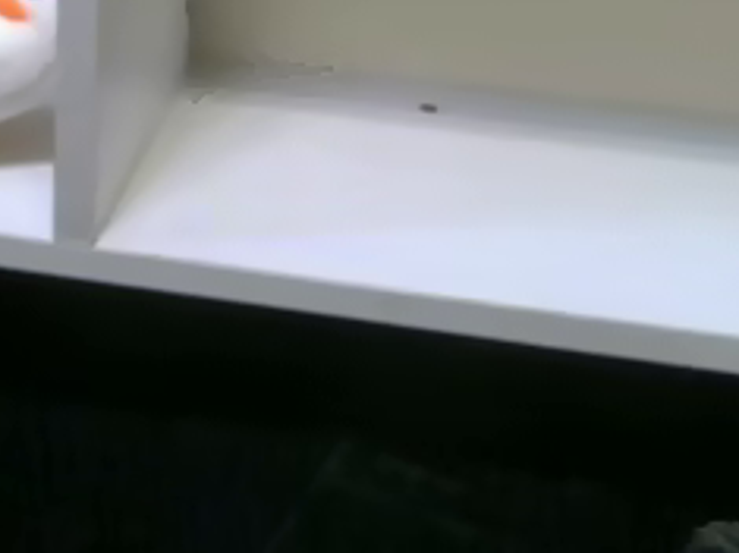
Prompt: Who's farther from the camera here, the spot at (517, 136) or the spot at (426, 315)? Use a full sentence.
Response: Of the pair the spot at (517, 136) and the spot at (426, 315), the one farther out is the spot at (517, 136).

Prompt: How far off is the spot at (300, 397) from whoever took this picture (centimeters)? Use a full sentence.
Response: Along the camera's viewing axis, the spot at (300, 397) is 41.1 centimeters out.

Prompt: From the camera, how far is the spot at (312, 337) (centimeters)? Use a full sentence.
Response: The spot at (312, 337) has a depth from the camera of 44.9 centimeters.

Prompt: What depth would a depth sensor at the camera report for the spot at (583, 183) (centimeters)? Use a full sentence.
Response: The distance between the camera and the spot at (583, 183) comes out to 41.3 centimeters.

